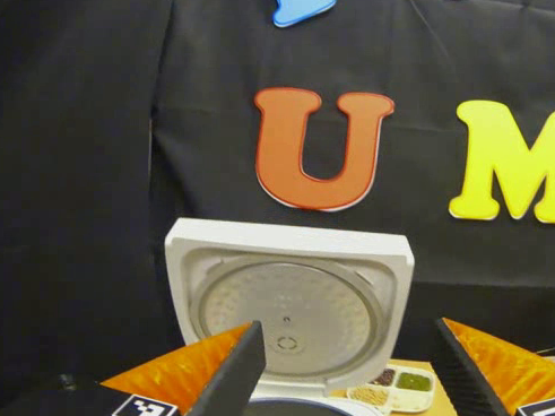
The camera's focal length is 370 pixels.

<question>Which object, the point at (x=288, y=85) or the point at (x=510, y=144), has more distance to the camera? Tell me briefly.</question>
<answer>The point at (x=288, y=85), I'd say.</answer>
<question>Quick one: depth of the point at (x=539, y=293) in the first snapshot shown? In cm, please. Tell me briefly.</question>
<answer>I'd say 61.7 centimetres.</answer>
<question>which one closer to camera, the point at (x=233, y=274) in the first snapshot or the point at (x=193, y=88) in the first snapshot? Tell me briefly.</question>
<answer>The point at (x=233, y=274) in the first snapshot sits closer.</answer>
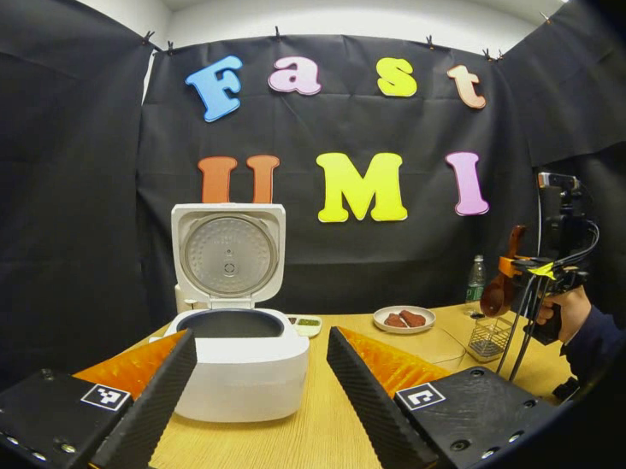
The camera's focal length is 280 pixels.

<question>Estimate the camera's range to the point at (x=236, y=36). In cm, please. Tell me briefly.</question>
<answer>It's 94.6 centimetres away.</answer>
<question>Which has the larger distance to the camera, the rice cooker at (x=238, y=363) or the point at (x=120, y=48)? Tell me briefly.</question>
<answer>Looks like the point at (x=120, y=48).</answer>
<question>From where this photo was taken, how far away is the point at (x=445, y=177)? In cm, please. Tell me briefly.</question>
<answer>96.2 centimetres or so.</answer>
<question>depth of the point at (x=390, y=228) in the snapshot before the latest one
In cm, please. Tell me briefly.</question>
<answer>Around 72.2 centimetres.</answer>
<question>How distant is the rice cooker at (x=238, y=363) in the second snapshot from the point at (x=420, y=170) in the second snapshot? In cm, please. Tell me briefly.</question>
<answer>Somewhere around 95.9 centimetres.</answer>
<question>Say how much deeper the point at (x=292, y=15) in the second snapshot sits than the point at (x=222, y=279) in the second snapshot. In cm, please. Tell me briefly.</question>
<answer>Just about 46.0 centimetres.</answer>
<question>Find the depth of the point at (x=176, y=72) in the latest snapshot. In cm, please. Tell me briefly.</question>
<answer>The depth is 91.4 centimetres.</answer>
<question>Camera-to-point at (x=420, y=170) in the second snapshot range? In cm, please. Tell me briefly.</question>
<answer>It's about 96.8 centimetres away.</answer>
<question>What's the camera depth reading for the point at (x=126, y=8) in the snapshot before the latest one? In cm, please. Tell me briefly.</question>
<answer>67.6 centimetres from the camera.</answer>
